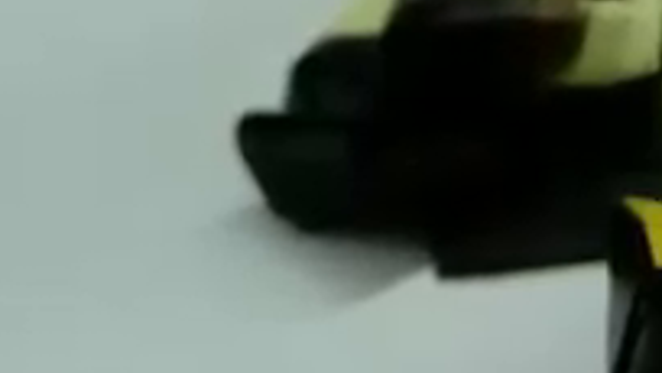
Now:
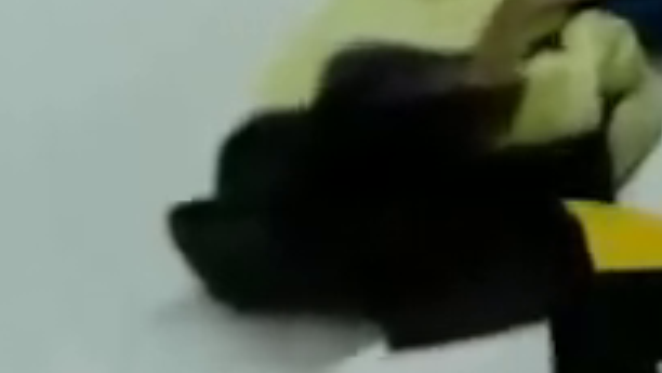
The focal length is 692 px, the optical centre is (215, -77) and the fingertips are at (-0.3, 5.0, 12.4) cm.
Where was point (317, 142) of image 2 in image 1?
[387, 66]
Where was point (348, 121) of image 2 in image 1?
[418, 48]
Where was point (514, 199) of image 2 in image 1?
[574, 134]
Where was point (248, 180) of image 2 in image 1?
[318, 96]
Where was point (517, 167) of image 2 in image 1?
[578, 103]
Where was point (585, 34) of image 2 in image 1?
out of view
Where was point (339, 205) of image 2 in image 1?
[405, 126]
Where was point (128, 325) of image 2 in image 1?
[185, 242]
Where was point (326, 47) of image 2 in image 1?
out of view
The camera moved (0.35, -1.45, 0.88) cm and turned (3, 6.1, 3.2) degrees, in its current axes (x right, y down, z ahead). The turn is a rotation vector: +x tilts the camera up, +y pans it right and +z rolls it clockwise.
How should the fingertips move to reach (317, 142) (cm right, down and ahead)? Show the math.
Same point in image 1: (387, 66)
Lens distortion: too large to triangulate
Depth by eye ≈ 20.4 cm
Right of the camera ≈ 3.1 cm
Down from the camera ≈ 6.8 cm
Offset = (right, down, depth) - fingertips = (3.1, 6.8, 20.4) - (-0.3, 5.0, 12.4) = (3.4, 1.8, 8.0) cm
Would the fingertips close on that exact spot? no
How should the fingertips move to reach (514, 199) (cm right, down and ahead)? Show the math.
Same point in image 1: (574, 134)
Lens distortion: too large to triangulate
Depth by eye ≈ 20.1 cm
Right of the camera ≈ 9.9 cm
Down from the camera ≈ 9.2 cm
Offset = (right, down, depth) - fingertips = (9.9, 9.2, 20.1) - (-0.3, 5.0, 12.4) = (10.2, 4.2, 7.7) cm
Would the fingertips close on that exact spot? no
